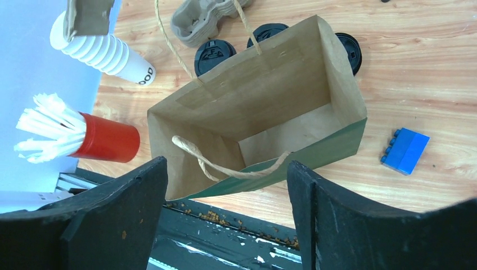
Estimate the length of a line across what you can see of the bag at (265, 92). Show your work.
Physical size ≈ 21.0 cm
Edge pixels: (157, 103), (357, 83)
Size in pixels = √((357 − 157)² + (103 − 83)²) = 201 px
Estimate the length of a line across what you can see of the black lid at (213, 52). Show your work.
Physical size ≈ 7.8 cm
Edge pixels: (194, 64), (228, 43)
Size in pixels = √((228 − 194)² + (64 − 43)²) = 40 px
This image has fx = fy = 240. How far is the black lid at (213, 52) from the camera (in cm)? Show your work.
Depth = focal length × physical size ÷ size in pixels = 240 × 7.8 ÷ 40 = 46.8 cm
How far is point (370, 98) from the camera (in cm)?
43.6
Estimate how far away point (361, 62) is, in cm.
45.5
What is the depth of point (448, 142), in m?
0.38
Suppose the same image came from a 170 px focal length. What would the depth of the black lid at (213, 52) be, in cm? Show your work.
Depth = focal length × physical size ÷ size in pixels = 170 × 7.8 ÷ 40 = 33.1 cm
